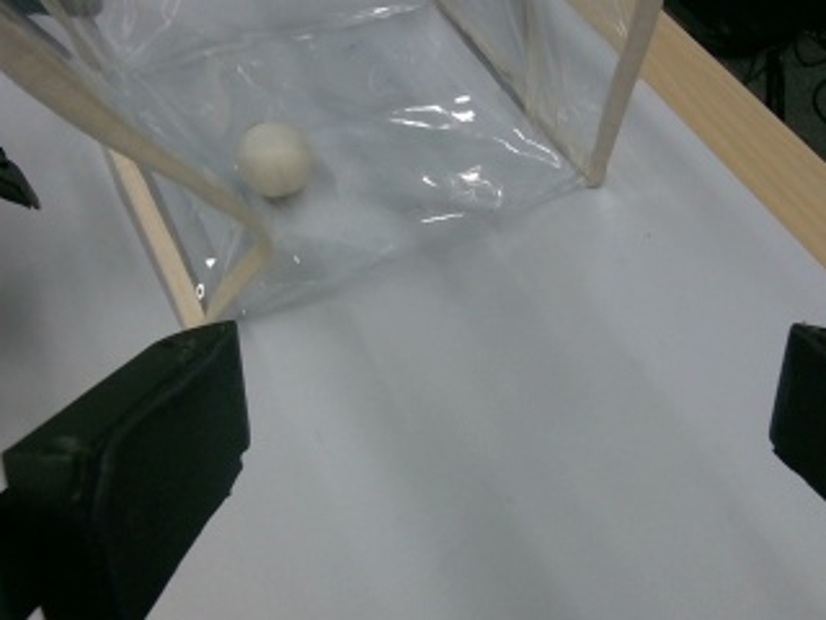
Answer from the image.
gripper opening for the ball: 1.6 in
